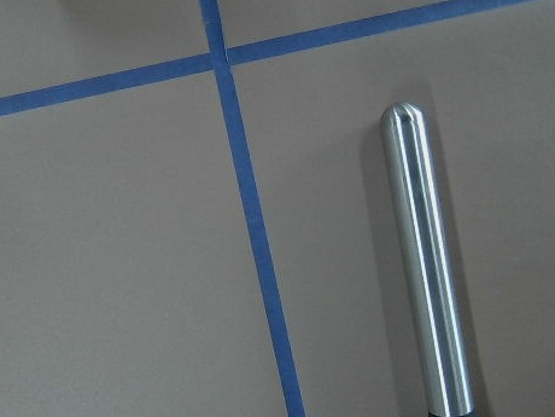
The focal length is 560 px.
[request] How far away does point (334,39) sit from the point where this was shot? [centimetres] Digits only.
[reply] 31.8
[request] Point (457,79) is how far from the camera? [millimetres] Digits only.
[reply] 323
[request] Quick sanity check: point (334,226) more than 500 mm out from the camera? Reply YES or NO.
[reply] NO
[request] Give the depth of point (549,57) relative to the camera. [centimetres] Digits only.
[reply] 32.6
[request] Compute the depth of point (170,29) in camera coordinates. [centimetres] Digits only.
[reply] 31.2
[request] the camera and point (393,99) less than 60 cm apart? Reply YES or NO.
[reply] YES
